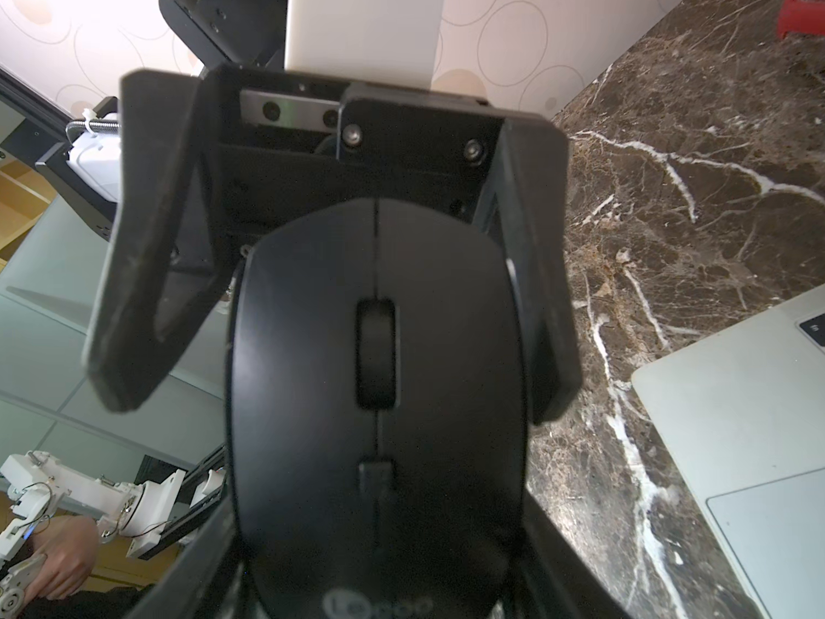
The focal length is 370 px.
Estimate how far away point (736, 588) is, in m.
0.191
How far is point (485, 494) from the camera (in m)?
0.069
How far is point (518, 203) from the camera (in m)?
0.098
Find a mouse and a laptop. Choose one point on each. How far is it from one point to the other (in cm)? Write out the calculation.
Mouse: pixel (378, 394), depth ~ 6.9 cm
Laptop: pixel (776, 405), depth ~ 20.8 cm
Difference in the image plane ~ 23.0 cm
Depth difference = 20.8 - 6.9 = 13.9 cm
Total distance = sqrt(difference in the image plane**2 + depth difference**2) = sqrt(23.0**2 + 13.9**2) = 26.9 cm
